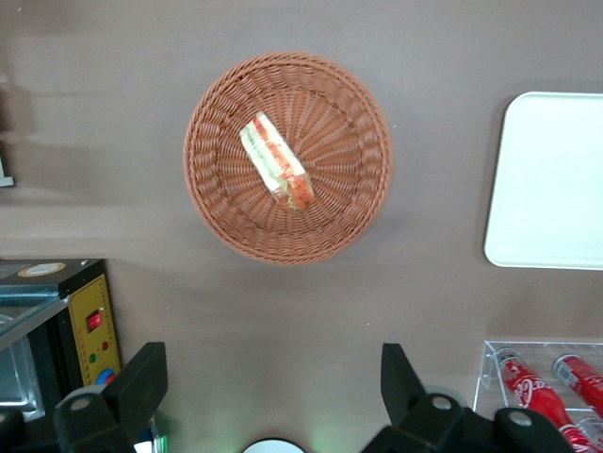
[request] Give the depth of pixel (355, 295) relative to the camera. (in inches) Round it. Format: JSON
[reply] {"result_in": 24}
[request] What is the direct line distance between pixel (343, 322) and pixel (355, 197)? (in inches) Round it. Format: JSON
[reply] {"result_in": 9}
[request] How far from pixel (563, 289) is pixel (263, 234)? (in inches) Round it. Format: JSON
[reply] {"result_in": 20}
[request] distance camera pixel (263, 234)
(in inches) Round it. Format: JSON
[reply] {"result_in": 23}
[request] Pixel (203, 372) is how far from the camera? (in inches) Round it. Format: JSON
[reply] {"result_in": 26}
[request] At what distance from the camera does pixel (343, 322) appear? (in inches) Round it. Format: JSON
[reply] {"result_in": 25}
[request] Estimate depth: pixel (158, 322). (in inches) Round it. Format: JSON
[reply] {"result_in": 25}
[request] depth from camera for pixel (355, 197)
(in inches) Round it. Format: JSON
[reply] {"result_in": 22}
